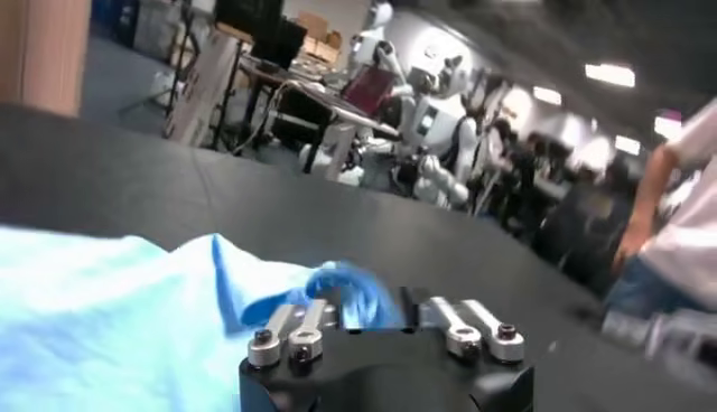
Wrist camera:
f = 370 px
The real-world distance between the spot at pixel (458,132) and the spot at pixel (196,133) is approximately one hundred sixty centimetres.
From the lens, the spot at pixel (458,132) is about one hundred ninety-three centimetres away.
The spot at pixel (602,44) sits four hundred eighty-two centimetres from the camera.
The camera's distance to the spot at pixel (409,109) comes out to two hundred fourteen centimetres.
